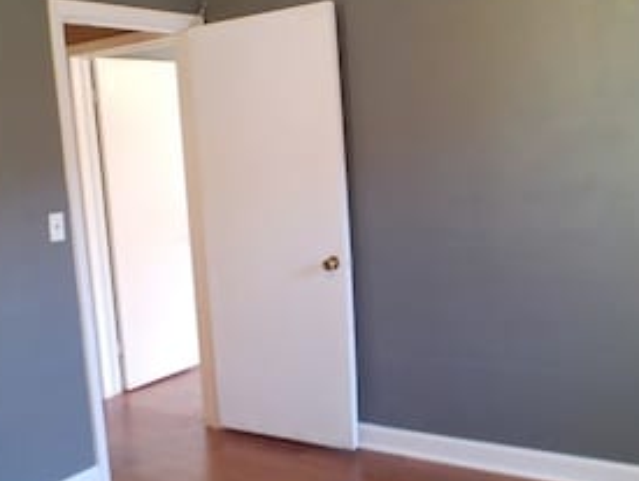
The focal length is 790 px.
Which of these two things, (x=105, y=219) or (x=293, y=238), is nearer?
(x=293, y=238)

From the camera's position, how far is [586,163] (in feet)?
9.89

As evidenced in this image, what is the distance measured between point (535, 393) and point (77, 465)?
6.26ft

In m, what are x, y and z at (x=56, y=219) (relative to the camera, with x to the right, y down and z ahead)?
(-1.06, -0.08, 3.10)

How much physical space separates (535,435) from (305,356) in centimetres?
106

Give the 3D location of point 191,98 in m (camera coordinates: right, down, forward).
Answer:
(-0.62, -0.68, 3.77)

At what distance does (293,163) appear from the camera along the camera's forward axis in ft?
11.6

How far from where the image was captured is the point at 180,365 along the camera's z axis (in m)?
5.26

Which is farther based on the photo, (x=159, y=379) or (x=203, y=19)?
(x=159, y=379)

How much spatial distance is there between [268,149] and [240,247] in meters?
0.50

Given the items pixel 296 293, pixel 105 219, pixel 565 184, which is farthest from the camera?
pixel 105 219

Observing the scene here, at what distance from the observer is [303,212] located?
3.55m

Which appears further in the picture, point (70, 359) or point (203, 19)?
point (203, 19)

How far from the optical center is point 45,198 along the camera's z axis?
3053 mm

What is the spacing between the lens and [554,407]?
318 cm

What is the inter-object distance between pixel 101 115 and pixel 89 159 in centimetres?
27

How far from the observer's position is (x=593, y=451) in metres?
3.13

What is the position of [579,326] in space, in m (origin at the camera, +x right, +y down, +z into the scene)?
(0.99, 0.33, 3.09)

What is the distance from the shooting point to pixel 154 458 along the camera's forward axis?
368cm

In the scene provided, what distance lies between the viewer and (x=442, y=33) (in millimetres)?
3237

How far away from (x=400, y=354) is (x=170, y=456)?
1.21 m

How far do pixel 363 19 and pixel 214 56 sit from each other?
2.39 feet

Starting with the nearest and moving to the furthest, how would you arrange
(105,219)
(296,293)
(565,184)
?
(565,184)
(296,293)
(105,219)
